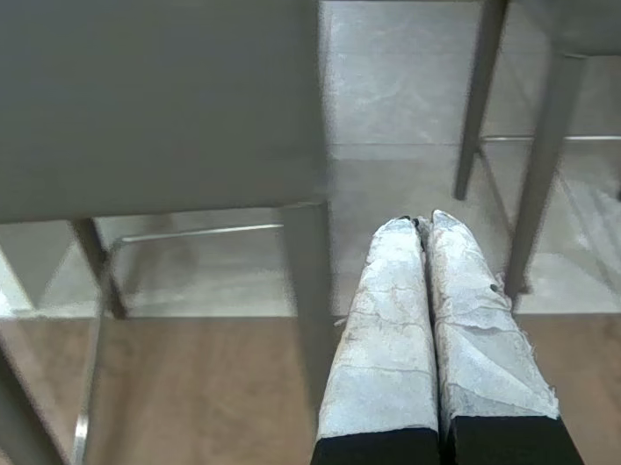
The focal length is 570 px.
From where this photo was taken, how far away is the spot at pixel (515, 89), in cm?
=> Around 167.6 cm.
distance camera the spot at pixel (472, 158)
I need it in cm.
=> Around 120.7 cm.
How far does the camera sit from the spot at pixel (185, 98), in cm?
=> Around 39.2 cm.
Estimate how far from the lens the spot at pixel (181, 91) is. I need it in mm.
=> Around 389 mm.
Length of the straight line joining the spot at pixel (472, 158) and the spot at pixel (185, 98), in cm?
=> Around 92.3 cm.
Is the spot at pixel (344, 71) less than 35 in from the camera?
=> No.
